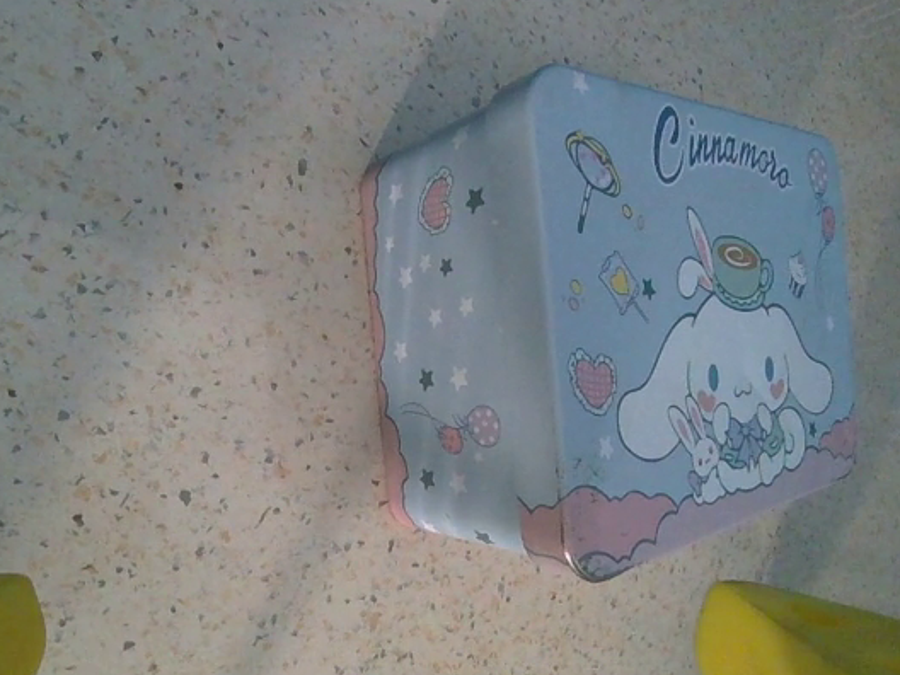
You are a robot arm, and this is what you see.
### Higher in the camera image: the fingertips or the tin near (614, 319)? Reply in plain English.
The tin near (614, 319) is higher in the camera image.

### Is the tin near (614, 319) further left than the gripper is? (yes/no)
no

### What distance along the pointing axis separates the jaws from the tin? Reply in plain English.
Counting only the direction the gripper points, the tin is ahead of the jaw tips by 3.6 inches.

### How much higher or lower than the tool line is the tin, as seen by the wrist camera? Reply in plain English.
In the tool frame, the up-or-down offset from the tool line to the tin is 0.3 inches up.

